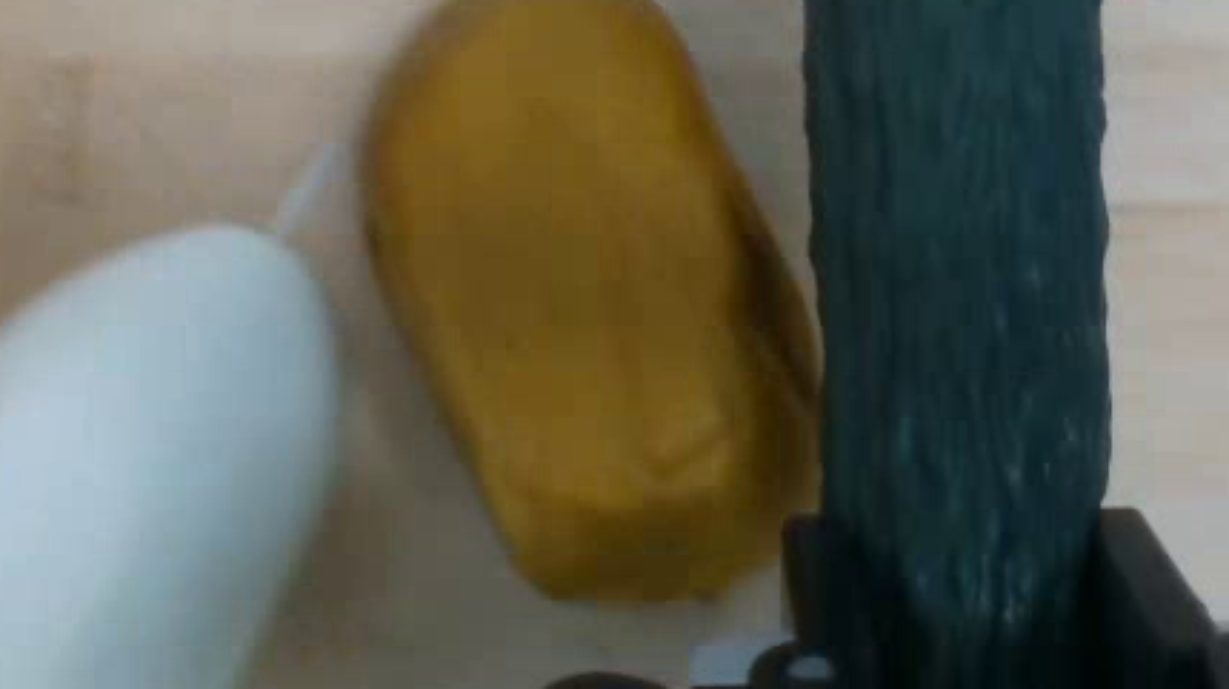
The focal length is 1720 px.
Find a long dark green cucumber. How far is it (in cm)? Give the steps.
Position in the image: (958, 244)
Edges: (818, 300), (1104, 300)
Size in the image = 1104 - 818 = 286 px
Real size ≈ 3.1 cm
Distance from the camera = focal length · real size / size in the image = 1720 · 3.1 / 286 = 18.6 cm
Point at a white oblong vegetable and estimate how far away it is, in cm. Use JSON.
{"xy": [50, 633], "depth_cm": 22.3}
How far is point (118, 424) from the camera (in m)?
0.23
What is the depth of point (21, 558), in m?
0.22
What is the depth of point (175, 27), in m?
0.28
